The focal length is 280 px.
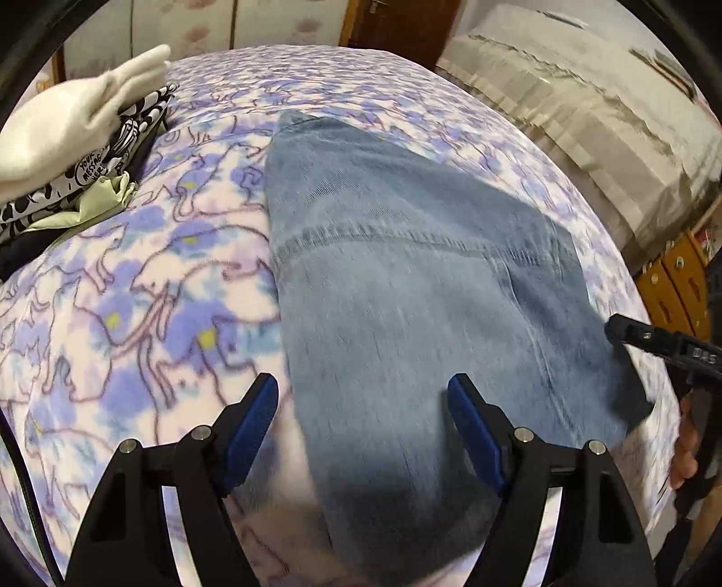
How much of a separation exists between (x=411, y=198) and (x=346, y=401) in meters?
0.144

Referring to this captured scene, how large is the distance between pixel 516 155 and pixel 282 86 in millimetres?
455

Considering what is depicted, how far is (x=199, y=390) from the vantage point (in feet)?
0.447

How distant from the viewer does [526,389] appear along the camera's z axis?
0.456 feet

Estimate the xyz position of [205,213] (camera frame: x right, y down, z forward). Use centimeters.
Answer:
(-12.9, -7.8, 19.9)

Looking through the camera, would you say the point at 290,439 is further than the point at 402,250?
No

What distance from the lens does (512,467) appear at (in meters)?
0.060

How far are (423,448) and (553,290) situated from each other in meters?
0.182

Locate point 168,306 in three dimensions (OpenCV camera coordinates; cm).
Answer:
(-12.7, 0.0, 15.5)

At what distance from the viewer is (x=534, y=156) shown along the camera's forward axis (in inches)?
16.11

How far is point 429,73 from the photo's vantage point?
0.654 meters

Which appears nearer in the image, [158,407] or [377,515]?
[377,515]

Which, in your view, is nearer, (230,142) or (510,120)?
(230,142)

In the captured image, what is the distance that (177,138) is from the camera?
253mm

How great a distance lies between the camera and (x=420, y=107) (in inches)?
16.44

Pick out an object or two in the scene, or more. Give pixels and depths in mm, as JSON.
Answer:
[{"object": "flowered bedspread", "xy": [136, 294], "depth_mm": 152}, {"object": "folded jeans", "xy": [407, 280], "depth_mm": 149}]

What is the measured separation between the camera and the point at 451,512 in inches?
3.52

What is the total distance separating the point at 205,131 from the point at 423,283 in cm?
33.2
